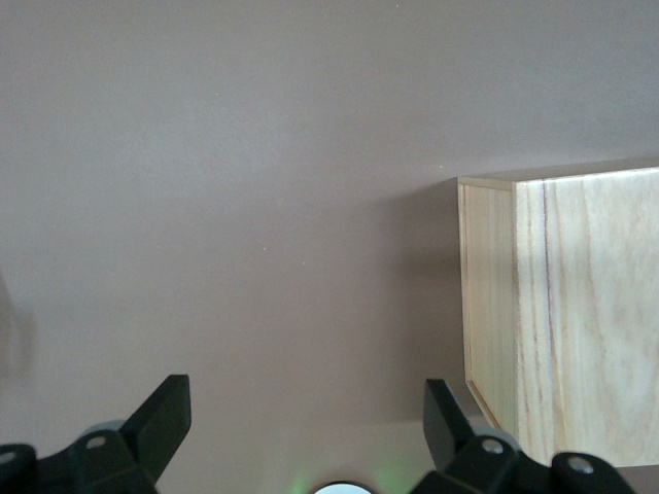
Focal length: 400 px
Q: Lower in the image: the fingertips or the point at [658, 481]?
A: In the image, the point at [658, 481] appears lower than the fingertips.
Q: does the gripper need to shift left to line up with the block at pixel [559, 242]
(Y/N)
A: N
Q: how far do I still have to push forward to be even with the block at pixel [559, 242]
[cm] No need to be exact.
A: 25 cm ahead.
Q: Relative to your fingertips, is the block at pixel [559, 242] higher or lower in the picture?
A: In the picture, the block at pixel [559, 242] appears higher than the fingertips.
